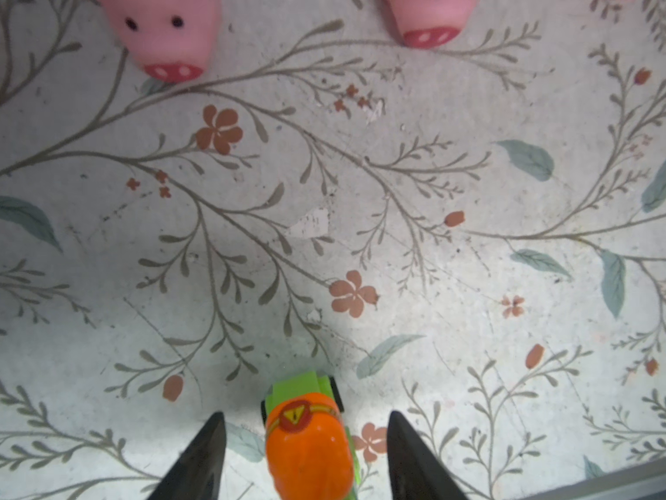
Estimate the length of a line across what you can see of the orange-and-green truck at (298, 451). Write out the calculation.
Real size ≈ 2.5 cm
Edge pixels: (267, 462), (348, 436)
Size in pixels = √((348 - 267)² + (462 - 436)²) = 85 px
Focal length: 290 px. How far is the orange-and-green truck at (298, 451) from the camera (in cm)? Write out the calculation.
Depth = focal length × real size / size in pixels = 290 × 2.5 / 85 = 8.5 cm
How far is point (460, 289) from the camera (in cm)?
12.0
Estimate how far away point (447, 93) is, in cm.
10.6
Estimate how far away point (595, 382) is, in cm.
13.5
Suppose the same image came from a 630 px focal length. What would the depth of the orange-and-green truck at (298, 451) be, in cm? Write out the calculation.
Depth = focal length × real size / size in pixels = 630 × 2.5 / 85 = 18.5 cm
